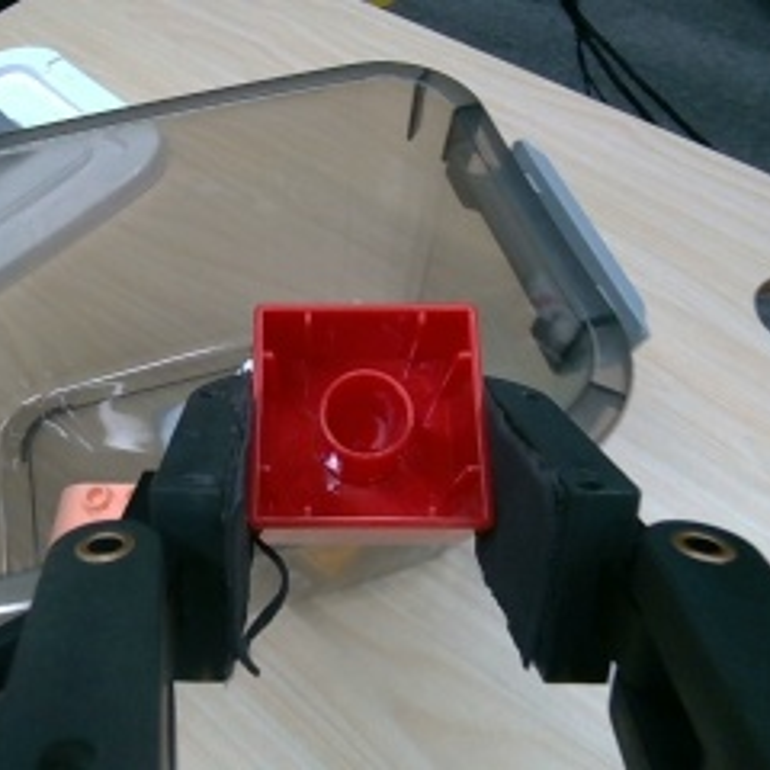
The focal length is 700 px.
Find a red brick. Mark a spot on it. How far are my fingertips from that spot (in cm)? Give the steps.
Where the fingertips would meet: pixel (358, 425), depth ≈ 11.2 cm
Red brick: pixel (364, 344), depth ≈ 10.7 cm
Ahead = object depth - fingertip depth = 10.7 - 11.2 = -0.5 cm
Right of the fingertips ≈ 0.0 cm
Down from the fingertips ≈ -1.3 cm
Straight-line distance = sqrt(ahead^2 + right^2 + down^2) = sqrt((-0.5)^2 + 0.0^2 + (-1.3)^2) = 1.4 cm
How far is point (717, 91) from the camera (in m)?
1.394
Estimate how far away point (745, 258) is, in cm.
36.2
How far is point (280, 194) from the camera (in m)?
0.289
